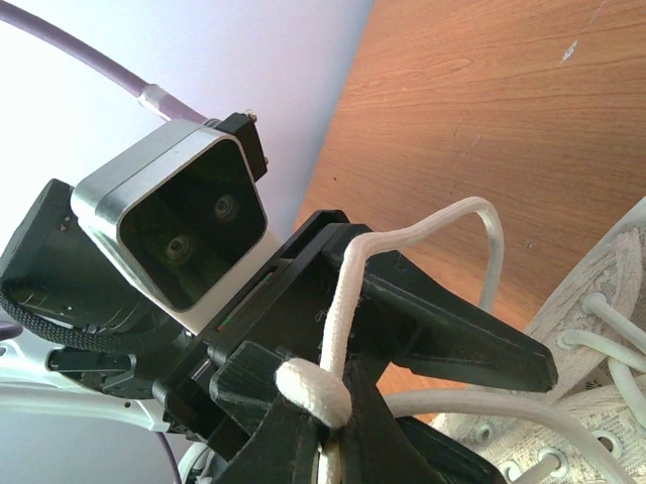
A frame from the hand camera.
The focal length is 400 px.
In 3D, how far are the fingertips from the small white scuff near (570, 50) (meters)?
0.255 meters
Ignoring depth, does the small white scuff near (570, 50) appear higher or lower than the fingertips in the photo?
higher
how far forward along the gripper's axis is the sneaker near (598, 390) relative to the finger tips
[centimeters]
2.4 centimeters
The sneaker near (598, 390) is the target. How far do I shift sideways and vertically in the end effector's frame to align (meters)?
0.088 meters right; 0.027 meters down
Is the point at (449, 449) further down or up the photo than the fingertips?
down
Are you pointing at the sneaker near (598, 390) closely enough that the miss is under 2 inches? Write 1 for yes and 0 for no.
0
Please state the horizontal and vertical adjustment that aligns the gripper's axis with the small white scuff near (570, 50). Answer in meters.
0.146 meters right; 0.073 meters up
